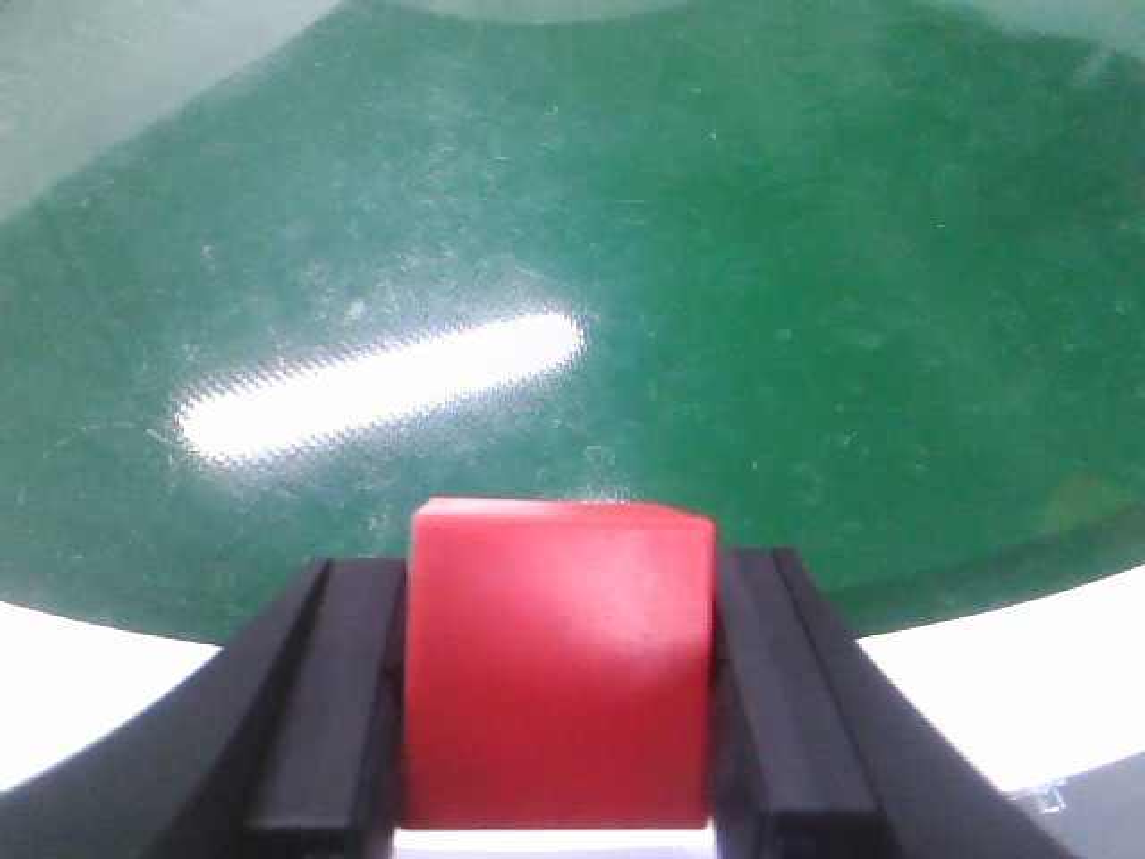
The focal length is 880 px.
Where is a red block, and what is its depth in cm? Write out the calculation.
Position in the image: (559, 639)
Endpoints: (407, 662), (710, 670)
Size in the image = √((710 − 407)² + (670 − 662)²) = 303 px
Physical size ≈ 3.3 cm
Distance = focal length × physical size ÷ size in the image = 880 × 3.3 ÷ 303 = 9.6 cm
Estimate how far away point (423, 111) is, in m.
0.538
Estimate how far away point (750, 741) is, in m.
0.080
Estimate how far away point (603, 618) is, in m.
0.098
